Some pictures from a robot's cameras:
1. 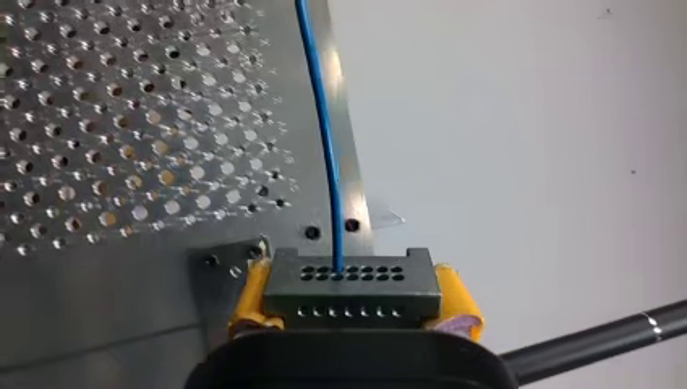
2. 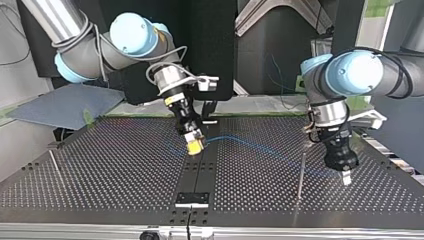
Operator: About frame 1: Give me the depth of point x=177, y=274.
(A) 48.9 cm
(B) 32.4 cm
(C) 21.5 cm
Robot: B
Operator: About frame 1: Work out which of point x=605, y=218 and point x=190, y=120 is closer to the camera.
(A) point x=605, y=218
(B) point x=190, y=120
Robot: B
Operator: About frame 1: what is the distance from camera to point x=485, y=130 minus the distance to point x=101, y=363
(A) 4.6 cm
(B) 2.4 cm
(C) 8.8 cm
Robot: C
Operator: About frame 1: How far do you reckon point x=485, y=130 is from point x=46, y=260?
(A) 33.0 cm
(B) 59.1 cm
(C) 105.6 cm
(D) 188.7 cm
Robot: A
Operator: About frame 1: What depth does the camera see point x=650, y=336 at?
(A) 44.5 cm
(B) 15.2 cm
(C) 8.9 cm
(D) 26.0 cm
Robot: A
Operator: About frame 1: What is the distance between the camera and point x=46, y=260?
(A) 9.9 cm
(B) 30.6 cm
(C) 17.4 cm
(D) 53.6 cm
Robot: B
